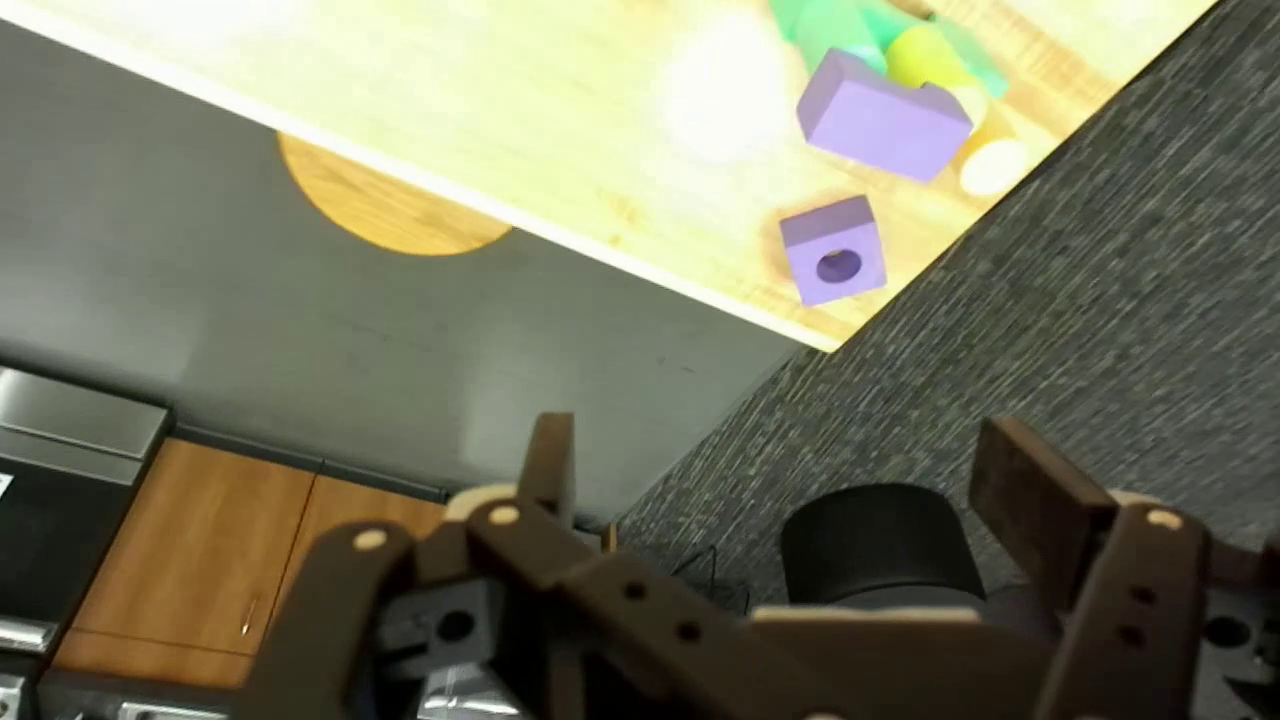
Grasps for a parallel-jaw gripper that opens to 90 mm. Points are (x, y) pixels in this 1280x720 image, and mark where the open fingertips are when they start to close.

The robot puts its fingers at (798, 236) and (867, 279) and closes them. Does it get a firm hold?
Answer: No

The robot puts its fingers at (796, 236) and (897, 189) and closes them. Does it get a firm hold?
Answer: No

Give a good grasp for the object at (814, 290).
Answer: [[781, 263], [883, 234]]

